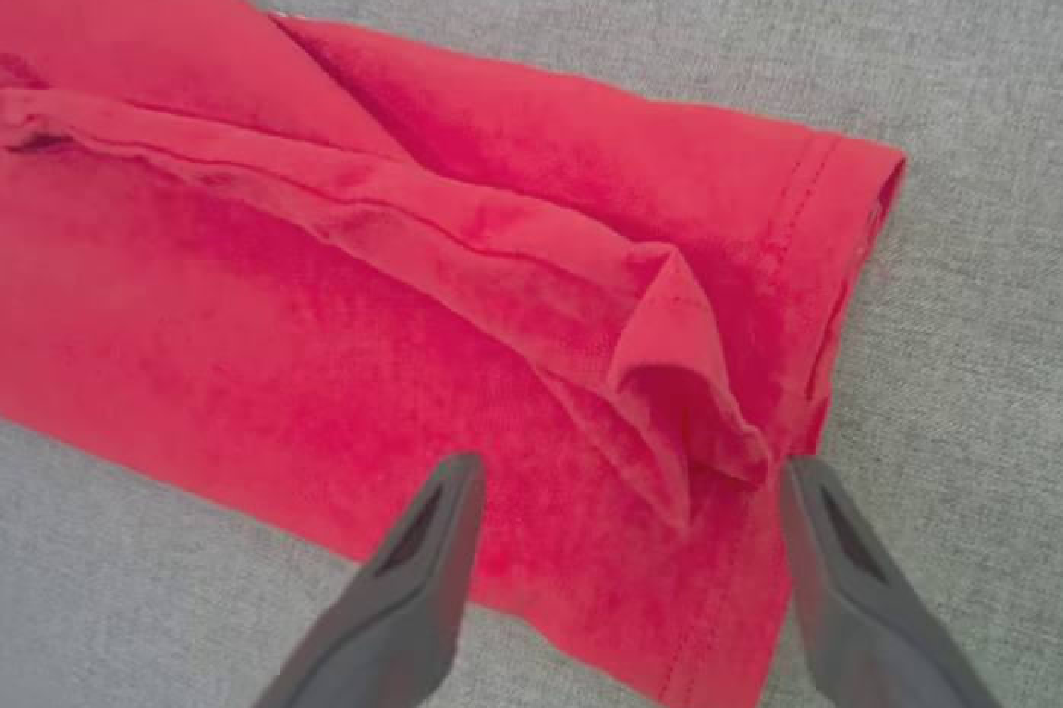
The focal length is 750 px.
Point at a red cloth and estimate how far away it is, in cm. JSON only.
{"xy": [509, 271], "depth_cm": 13.9}
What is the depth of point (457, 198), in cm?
14.3
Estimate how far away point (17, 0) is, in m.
0.193
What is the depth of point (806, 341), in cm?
13.5
